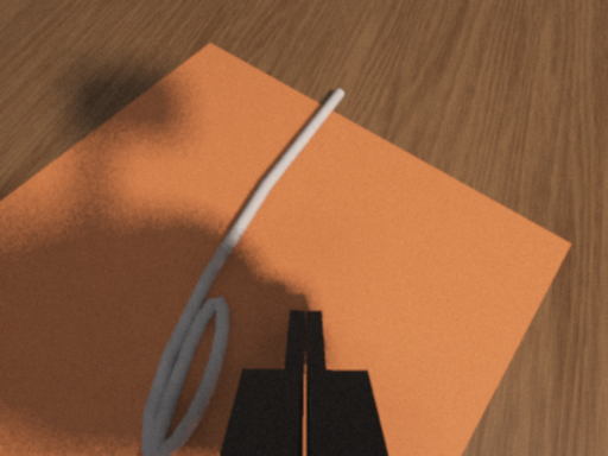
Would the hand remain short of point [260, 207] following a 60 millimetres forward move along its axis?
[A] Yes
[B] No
B
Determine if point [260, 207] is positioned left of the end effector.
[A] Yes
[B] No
A
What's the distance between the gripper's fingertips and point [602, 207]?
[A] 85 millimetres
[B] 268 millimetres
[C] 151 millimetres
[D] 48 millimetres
C
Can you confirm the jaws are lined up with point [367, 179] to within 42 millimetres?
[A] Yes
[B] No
B
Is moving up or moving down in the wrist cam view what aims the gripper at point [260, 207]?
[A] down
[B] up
B
